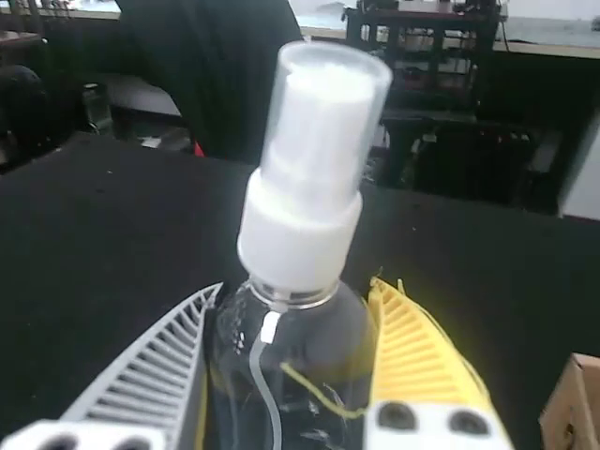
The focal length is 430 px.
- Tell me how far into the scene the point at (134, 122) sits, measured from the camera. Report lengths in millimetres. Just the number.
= 2078
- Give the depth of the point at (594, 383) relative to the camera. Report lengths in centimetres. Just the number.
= 19.6
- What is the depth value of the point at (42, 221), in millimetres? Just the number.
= 417
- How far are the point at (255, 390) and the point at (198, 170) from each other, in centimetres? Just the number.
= 45.2
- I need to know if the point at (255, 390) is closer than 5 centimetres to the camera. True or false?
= False.
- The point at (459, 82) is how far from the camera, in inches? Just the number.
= 52.2
